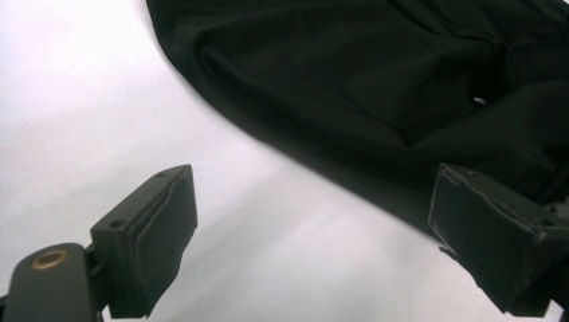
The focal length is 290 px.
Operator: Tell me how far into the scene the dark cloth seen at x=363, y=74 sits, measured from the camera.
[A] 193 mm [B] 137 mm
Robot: A
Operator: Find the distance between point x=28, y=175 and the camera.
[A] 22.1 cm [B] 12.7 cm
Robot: B
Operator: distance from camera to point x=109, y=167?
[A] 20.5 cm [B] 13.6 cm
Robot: B
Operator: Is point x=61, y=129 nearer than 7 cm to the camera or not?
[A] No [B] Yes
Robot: A
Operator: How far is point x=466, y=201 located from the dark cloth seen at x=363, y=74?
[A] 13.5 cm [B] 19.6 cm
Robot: A
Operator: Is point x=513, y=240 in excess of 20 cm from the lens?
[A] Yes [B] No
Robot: B
